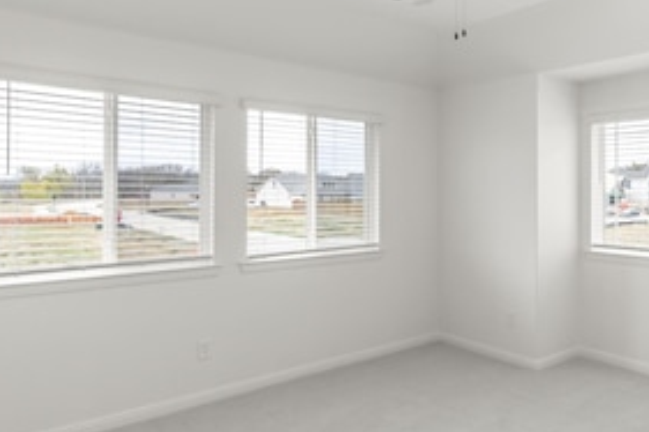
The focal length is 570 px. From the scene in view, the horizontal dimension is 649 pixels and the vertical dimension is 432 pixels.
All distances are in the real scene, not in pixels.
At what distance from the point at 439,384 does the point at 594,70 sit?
2638 millimetres

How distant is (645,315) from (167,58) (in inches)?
152

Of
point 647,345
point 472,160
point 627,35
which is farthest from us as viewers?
point 472,160

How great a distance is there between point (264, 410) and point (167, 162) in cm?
173

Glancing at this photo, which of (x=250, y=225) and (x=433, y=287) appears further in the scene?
(x=433, y=287)

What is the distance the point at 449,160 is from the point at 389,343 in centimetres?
171

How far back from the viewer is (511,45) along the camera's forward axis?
3989 millimetres

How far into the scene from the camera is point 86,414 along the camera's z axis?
12.2ft

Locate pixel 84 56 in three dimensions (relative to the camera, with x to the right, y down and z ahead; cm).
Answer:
(-133, -94, 365)

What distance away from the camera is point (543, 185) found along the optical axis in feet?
14.0

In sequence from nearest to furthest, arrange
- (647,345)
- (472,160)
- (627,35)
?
(627,35)
(647,345)
(472,160)

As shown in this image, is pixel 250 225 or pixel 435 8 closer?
pixel 435 8

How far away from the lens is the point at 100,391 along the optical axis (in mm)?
3775

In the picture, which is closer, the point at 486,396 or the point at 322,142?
the point at 486,396

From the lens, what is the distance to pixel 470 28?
13.2 ft

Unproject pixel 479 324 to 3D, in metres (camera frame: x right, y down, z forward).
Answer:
(1.38, 0.94, 4.83)

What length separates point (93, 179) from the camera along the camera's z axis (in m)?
3.82

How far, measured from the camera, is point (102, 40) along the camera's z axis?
3.69 meters

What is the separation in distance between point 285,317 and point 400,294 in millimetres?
1122

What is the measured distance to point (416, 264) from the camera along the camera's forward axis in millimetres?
5117

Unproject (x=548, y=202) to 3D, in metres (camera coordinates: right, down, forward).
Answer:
(1.81, -0.11, 4.30)

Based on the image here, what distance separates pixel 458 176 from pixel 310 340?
6.22 feet

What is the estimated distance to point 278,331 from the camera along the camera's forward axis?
441cm
